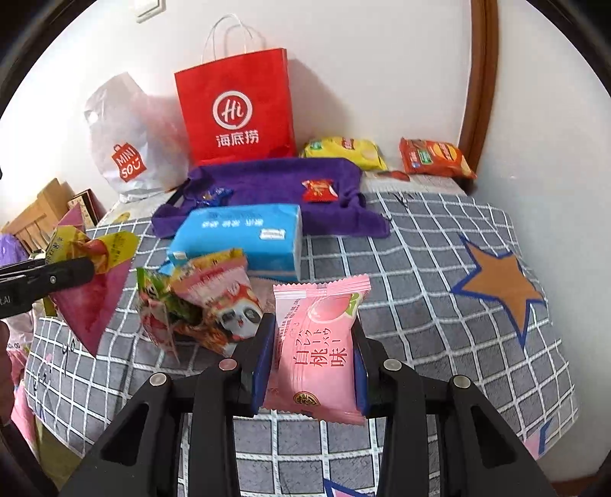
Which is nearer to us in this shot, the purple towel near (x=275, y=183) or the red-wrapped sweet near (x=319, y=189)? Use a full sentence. Of the purple towel near (x=275, y=183) and the red-wrapped sweet near (x=319, y=189), nearest the camera position is the red-wrapped sweet.
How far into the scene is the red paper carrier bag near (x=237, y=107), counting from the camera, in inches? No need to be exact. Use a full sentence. Measured from the camera, the red paper carrier bag near (x=237, y=107) is 15 in away.
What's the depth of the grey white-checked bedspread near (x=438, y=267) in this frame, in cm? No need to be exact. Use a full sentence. The estimated depth of the grey white-checked bedspread near (x=438, y=267) from the camera is 27 cm.
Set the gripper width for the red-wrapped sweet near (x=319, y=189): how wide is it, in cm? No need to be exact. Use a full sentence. The true width of the red-wrapped sweet near (x=319, y=189) is 5 cm.
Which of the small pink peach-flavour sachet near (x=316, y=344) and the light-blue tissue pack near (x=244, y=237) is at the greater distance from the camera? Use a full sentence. Comparing the light-blue tissue pack near (x=244, y=237) and the small pink peach-flavour sachet near (x=316, y=344), the more distant object is the light-blue tissue pack.
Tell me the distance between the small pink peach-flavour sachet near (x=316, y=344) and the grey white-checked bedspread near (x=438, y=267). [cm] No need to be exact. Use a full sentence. The segment joining the small pink peach-flavour sachet near (x=316, y=344) and the grey white-checked bedspread near (x=438, y=267) has a length of 25 cm.
